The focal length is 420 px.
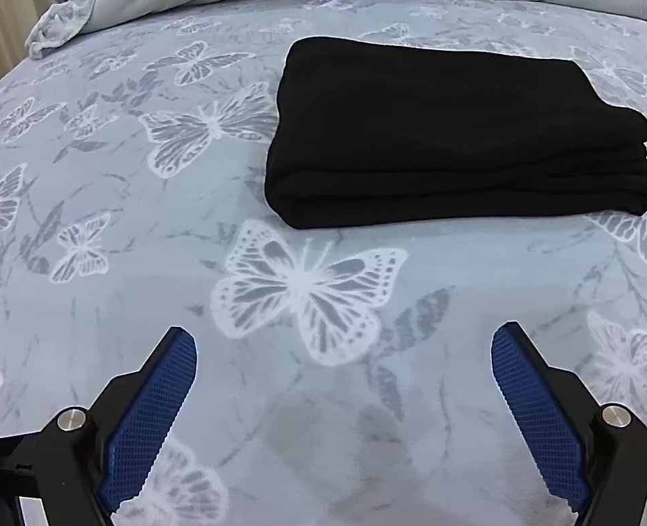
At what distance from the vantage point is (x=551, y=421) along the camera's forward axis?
0.250ft

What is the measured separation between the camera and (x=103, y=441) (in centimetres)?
7.0

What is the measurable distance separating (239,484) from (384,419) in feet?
0.247

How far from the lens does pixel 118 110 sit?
1.366ft

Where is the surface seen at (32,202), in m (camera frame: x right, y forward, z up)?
(-0.269, 0.316, 0.048)

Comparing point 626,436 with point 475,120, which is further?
point 475,120

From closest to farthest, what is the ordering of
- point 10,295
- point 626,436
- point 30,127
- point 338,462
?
point 626,436 → point 338,462 → point 10,295 → point 30,127

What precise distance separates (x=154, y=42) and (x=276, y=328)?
57.6cm

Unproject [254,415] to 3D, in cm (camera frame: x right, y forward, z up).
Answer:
(-3.4, 19.7, -7.6)

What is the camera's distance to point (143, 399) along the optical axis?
8.4 cm

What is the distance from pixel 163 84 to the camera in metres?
0.452

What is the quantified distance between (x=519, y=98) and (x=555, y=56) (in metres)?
0.311

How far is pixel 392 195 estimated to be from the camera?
265mm

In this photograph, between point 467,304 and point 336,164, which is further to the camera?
point 336,164

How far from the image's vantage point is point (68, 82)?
500 mm

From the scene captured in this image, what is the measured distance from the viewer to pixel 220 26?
0.602 metres

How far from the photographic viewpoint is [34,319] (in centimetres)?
23.5

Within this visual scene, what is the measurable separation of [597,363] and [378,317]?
0.130 meters

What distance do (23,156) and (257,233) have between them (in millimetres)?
324

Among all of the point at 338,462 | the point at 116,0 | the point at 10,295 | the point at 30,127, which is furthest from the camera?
the point at 116,0

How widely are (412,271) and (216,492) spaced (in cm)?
16.5

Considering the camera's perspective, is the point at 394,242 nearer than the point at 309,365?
No

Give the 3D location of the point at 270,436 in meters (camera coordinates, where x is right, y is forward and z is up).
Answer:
(-0.026, 0.189, -0.083)
